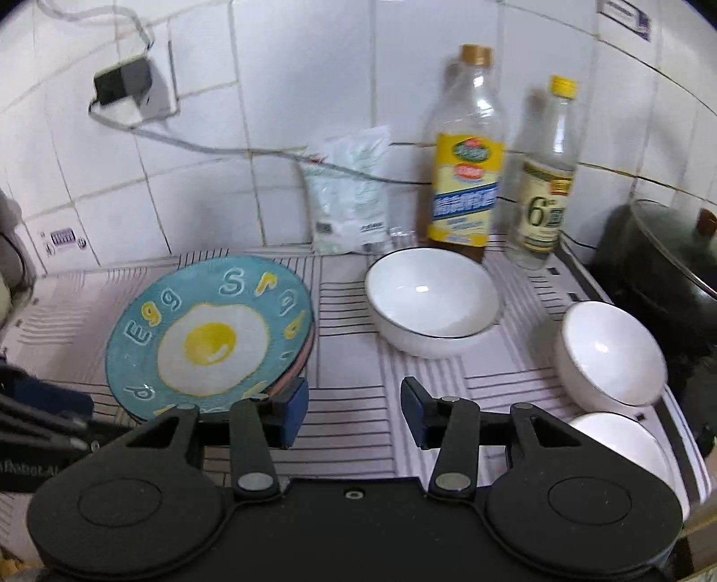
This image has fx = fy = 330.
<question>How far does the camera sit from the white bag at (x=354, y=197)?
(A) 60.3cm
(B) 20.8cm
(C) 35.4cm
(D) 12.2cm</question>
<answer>(C) 35.4cm</answer>
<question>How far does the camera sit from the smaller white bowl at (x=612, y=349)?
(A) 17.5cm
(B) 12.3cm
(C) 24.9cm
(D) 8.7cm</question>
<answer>(C) 24.9cm</answer>
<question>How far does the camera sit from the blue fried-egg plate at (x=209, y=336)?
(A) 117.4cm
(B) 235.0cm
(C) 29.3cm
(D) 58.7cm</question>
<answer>(C) 29.3cm</answer>
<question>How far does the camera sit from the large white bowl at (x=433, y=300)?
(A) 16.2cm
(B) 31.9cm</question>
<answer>(B) 31.9cm</answer>
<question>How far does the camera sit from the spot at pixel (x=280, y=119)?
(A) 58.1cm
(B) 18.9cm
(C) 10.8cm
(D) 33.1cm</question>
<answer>(D) 33.1cm</answer>
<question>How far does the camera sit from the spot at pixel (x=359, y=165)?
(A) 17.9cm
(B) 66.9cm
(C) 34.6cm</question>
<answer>(C) 34.6cm</answer>
